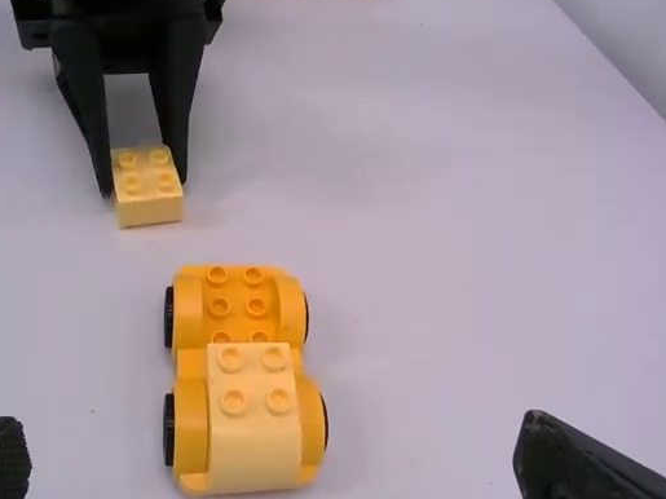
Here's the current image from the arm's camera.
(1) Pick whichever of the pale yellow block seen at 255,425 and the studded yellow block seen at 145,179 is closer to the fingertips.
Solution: the pale yellow block
